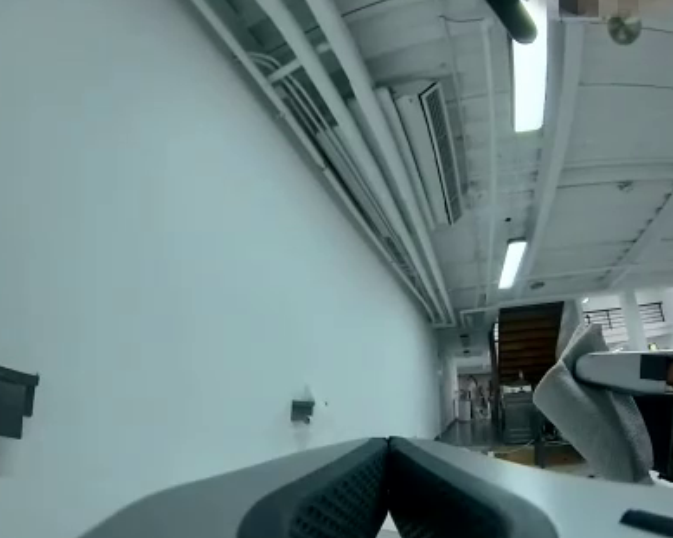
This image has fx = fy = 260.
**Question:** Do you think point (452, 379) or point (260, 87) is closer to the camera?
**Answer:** point (260, 87)

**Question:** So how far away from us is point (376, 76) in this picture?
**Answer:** 1.50m

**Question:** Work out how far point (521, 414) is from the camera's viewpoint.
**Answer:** 3.07m

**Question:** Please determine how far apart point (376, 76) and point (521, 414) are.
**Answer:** 4.66m

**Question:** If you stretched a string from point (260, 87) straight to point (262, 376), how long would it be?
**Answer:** 1.50m

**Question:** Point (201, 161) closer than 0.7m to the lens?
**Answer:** no

